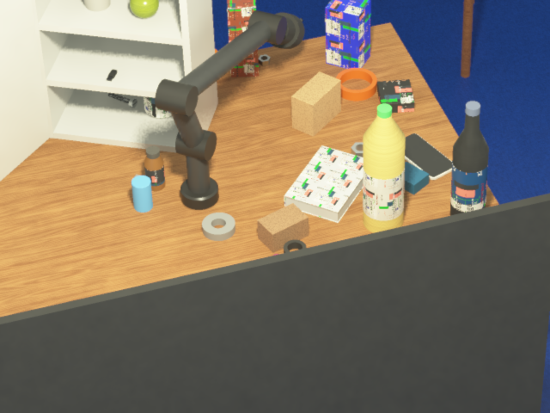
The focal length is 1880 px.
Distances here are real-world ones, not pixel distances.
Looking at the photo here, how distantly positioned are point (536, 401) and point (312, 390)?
0.556 metres

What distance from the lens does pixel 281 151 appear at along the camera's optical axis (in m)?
4.277

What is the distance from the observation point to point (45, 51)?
4.193 metres

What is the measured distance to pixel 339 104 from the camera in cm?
435.7

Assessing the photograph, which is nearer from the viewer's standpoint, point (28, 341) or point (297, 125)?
point (28, 341)

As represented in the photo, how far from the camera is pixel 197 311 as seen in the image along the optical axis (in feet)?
12.047

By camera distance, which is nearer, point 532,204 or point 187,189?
point 532,204

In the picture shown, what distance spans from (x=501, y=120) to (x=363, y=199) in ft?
5.175

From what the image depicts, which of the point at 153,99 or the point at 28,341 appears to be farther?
the point at 153,99

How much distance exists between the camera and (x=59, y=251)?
4.043m

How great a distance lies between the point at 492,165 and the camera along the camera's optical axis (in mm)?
5371

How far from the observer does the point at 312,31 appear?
5.885m

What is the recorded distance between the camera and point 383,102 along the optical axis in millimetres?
4353

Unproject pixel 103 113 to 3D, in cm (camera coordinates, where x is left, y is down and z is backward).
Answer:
(39.8, -21.7, -437.4)

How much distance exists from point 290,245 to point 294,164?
285 millimetres

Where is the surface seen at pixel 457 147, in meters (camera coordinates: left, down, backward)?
(-0.384, -0.124, -3.954)

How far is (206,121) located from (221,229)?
1.193 feet

